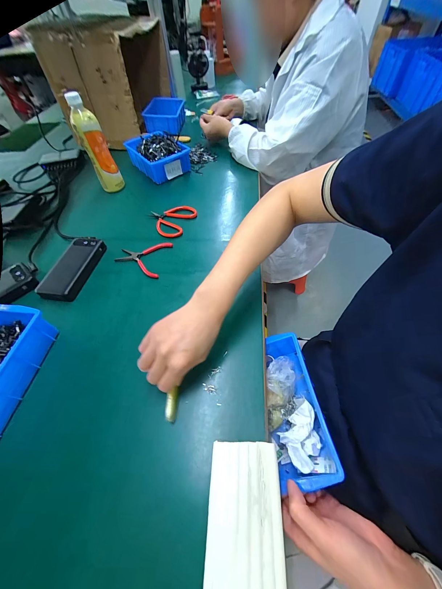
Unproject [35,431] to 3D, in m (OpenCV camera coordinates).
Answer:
(-0.277, 0.204, 0.335)

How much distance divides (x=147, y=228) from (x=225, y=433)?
1.544ft

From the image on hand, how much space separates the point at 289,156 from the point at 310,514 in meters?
0.730

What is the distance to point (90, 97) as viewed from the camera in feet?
2.434

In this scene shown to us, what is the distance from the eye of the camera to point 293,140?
0.583 metres

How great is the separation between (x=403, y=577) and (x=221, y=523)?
16.9 cm

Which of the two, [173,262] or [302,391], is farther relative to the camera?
[173,262]

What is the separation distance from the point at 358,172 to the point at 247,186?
1.549ft

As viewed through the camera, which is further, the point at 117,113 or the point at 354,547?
the point at 117,113

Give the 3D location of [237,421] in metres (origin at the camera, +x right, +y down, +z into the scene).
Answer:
(0.023, 0.172, 0.304)

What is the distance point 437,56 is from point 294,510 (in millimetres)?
2932

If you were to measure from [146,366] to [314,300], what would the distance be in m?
1.193

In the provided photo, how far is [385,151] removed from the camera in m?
0.221

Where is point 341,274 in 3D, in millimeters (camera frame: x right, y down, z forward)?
(680, -116, 1266)

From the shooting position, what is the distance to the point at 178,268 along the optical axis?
18.68 inches

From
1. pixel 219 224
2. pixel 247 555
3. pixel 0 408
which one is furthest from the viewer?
pixel 219 224

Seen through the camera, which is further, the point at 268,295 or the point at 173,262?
the point at 268,295

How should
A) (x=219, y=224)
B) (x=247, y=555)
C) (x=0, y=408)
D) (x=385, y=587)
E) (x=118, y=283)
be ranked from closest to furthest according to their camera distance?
(x=385, y=587), (x=247, y=555), (x=0, y=408), (x=118, y=283), (x=219, y=224)

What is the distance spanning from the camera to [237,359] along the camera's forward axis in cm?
35.2

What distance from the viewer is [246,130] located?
68.6cm

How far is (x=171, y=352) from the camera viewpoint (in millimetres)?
281

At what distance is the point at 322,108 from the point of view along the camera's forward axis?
54.7 centimetres

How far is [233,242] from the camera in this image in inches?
13.84
